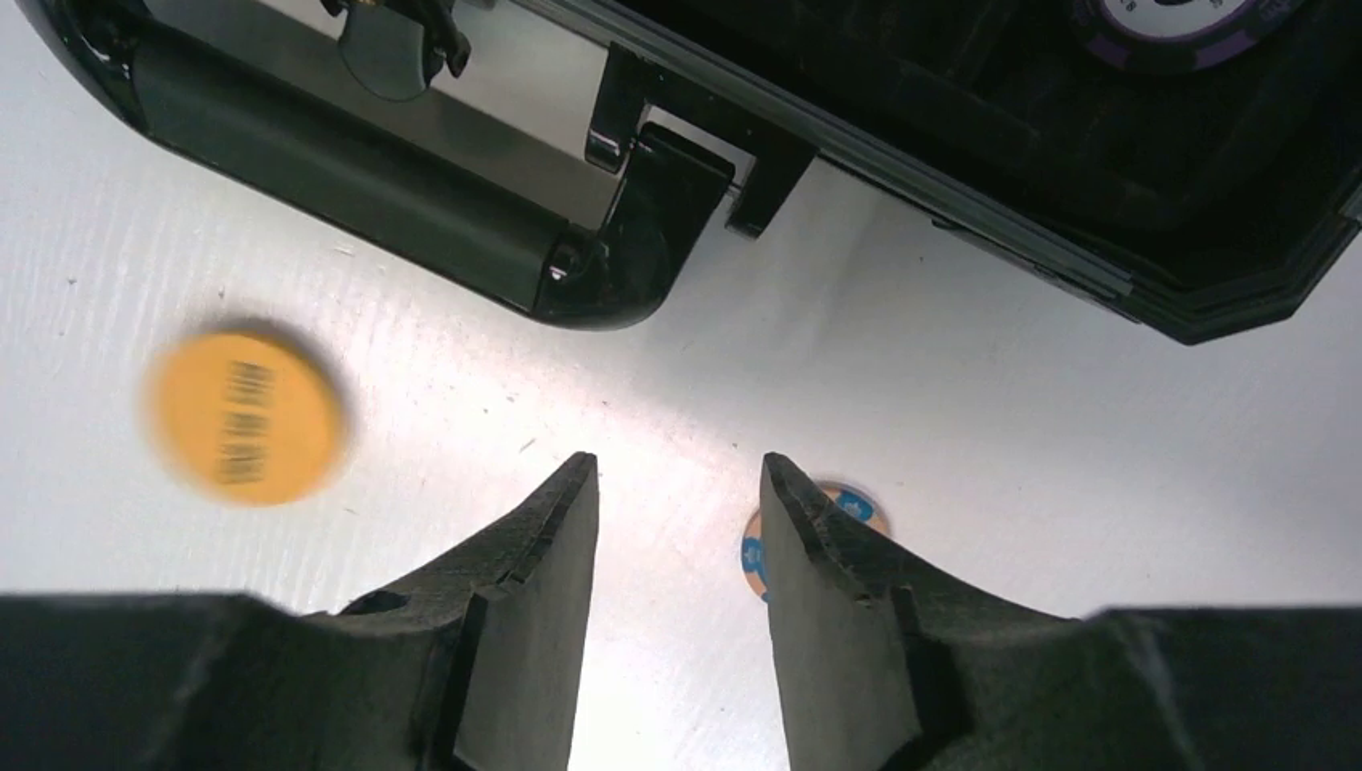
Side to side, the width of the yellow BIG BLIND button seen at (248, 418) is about 0.048 m.
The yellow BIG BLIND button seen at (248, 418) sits 0.178 m from the camera.
